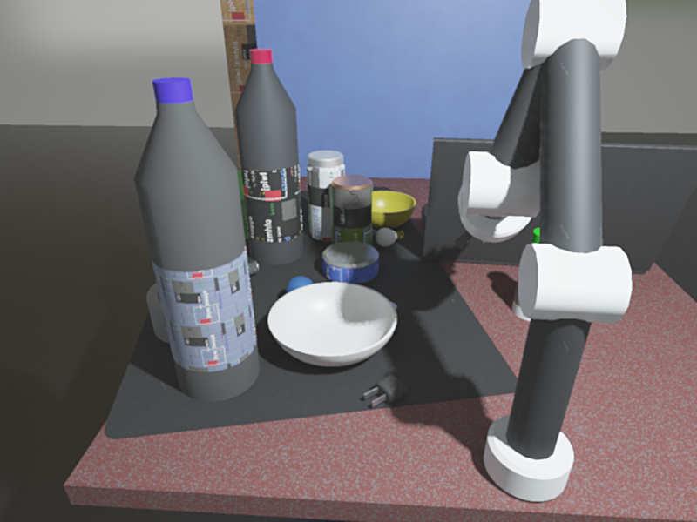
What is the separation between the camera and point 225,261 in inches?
17.28

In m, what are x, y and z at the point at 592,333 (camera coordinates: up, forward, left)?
(-0.091, 0.604, -0.306)

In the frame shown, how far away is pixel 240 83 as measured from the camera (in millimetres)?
1951

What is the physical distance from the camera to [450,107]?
1.10 metres

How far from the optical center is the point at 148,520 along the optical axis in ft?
4.00

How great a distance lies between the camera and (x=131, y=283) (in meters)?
2.26

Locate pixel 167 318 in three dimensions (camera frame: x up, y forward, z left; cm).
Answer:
(-5.6, 46.7, 17.6)

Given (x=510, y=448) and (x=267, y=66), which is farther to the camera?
(x=267, y=66)

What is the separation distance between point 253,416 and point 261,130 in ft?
1.26

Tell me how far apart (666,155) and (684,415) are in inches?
12.39

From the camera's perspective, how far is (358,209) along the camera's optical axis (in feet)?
2.44

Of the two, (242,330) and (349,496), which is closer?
(349,496)

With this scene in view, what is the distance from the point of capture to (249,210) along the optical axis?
0.73 m

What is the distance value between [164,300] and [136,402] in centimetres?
12.7

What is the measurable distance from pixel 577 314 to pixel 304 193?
31.33 inches

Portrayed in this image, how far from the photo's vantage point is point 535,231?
1.954ft

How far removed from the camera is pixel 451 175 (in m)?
0.66

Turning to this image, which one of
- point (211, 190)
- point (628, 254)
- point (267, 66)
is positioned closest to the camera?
point (211, 190)

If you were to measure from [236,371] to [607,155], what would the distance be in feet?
1.71

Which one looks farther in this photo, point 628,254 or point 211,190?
point 628,254

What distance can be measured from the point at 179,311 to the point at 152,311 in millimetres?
152

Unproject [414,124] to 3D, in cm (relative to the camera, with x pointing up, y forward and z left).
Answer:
(31.7, 111.9, -15.3)

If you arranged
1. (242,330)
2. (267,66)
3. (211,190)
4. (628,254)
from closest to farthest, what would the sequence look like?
(211,190)
(242,330)
(267,66)
(628,254)
